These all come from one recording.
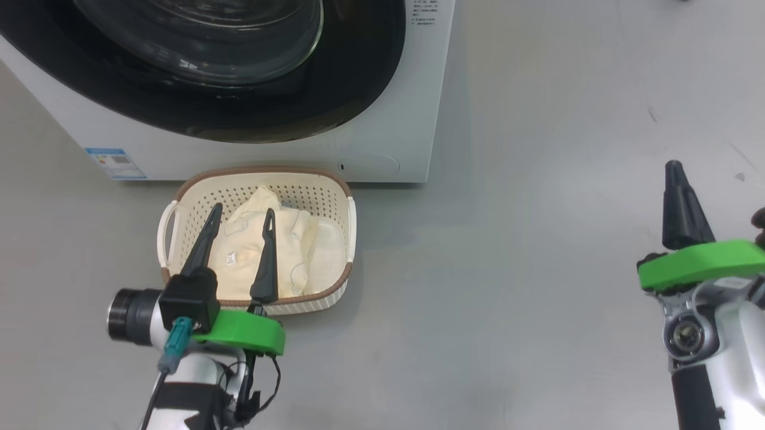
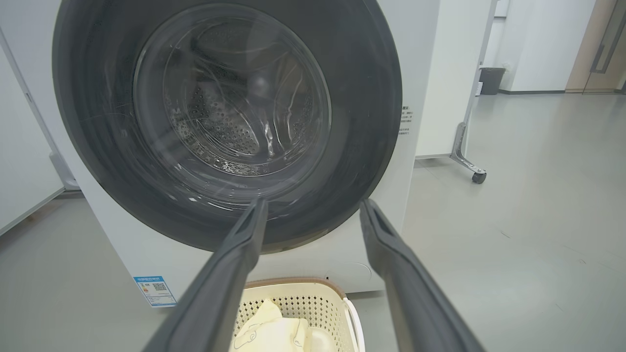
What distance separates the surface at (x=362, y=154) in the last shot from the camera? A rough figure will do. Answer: 0.36 meters.
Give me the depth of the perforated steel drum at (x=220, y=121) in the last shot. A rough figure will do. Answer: 0.43 meters.
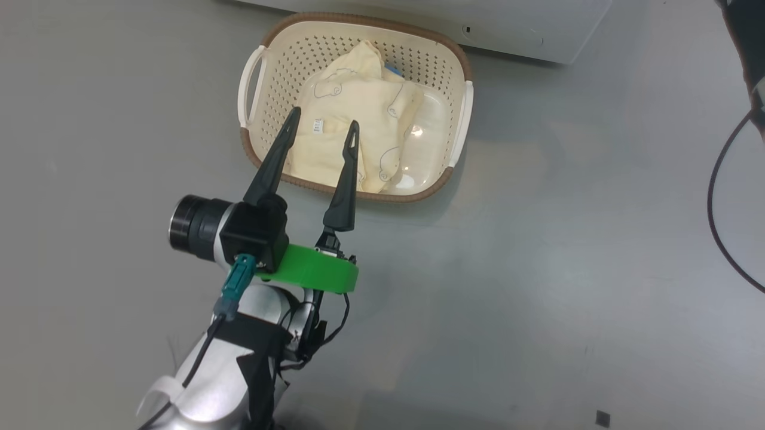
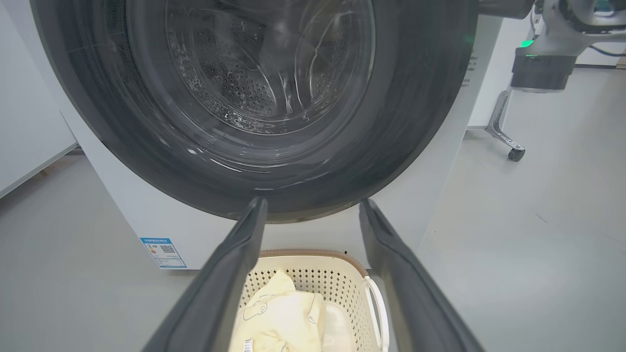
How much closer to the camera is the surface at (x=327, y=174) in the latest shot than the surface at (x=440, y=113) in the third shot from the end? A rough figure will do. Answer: 0.73 meters.
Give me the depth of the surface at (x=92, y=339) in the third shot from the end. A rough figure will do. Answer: 0.51 meters.
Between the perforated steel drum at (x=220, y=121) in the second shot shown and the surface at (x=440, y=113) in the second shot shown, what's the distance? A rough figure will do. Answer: 1.00 meters.
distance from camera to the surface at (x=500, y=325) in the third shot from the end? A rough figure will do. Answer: 0.51 meters.
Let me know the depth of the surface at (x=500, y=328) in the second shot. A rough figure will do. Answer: 0.51 meters.
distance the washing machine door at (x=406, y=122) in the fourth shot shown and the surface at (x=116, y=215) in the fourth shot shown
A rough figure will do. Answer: 0.87 meters.
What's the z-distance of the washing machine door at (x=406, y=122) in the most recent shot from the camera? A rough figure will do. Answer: 0.29 meters.
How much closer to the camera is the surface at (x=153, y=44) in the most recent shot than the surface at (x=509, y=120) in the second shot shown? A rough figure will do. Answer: 1.58 meters.
